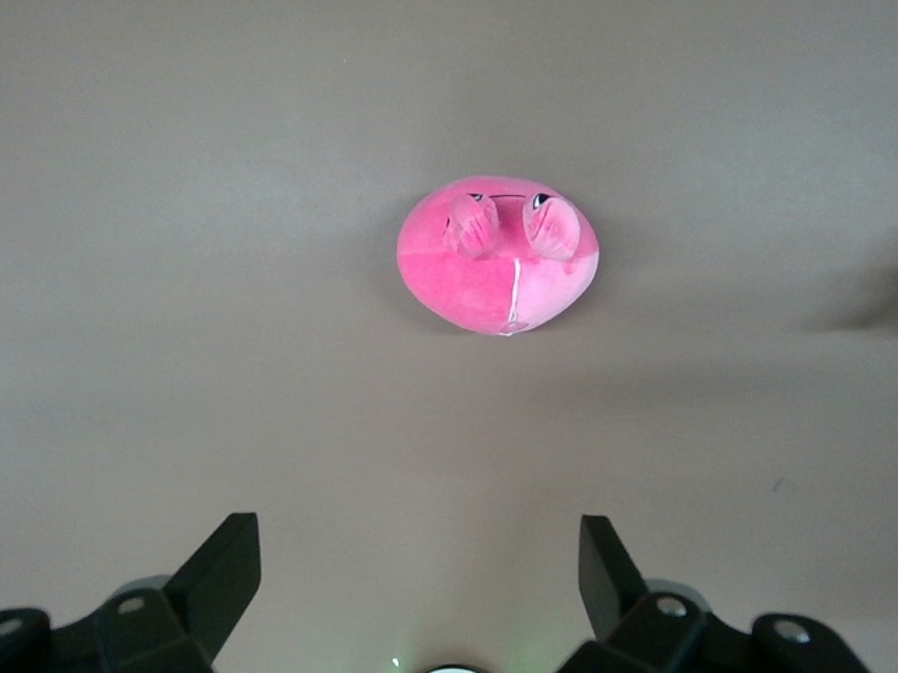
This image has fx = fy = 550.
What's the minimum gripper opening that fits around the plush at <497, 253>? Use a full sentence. To fit around the plush at <497, 253>, the fingers should spread 160 mm.
